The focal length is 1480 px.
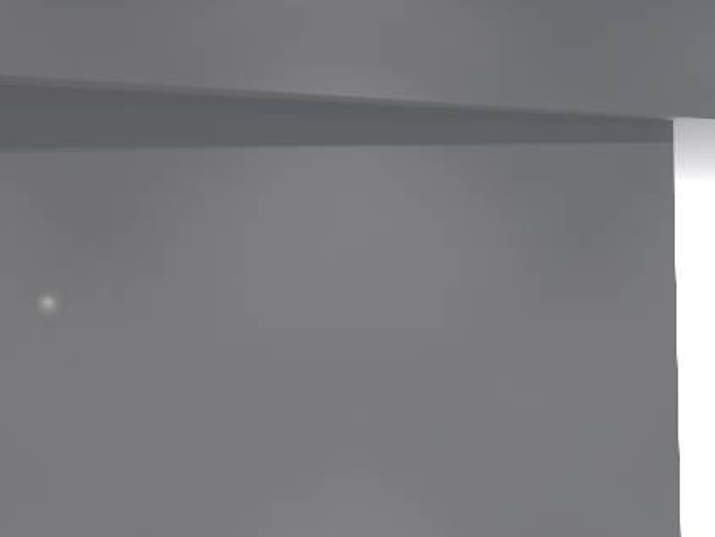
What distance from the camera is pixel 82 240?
2812mm

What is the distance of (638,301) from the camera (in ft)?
9.95

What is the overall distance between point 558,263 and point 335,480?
2.08 ft

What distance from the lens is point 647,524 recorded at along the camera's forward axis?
298 cm

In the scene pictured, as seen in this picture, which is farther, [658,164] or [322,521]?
[658,164]

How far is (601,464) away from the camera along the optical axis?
2974 millimetres

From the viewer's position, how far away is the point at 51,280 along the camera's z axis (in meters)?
2.79

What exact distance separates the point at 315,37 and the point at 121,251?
1.80 feet

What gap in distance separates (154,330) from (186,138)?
37cm

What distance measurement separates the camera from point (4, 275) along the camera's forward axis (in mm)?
2775

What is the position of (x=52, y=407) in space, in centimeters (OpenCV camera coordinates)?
(-56, 26, 276)

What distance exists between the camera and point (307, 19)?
9.50 feet

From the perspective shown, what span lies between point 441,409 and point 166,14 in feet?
2.98

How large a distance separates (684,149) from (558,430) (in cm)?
82

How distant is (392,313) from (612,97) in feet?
2.09

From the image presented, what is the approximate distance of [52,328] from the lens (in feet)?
9.12

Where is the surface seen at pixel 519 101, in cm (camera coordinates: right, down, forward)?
(33, -33, 298)

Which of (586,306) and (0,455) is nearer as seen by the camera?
(0,455)

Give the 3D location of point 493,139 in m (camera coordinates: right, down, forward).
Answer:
(0.27, -0.26, 3.01)

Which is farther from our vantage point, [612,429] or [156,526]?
[612,429]

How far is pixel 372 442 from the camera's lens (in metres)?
2.88
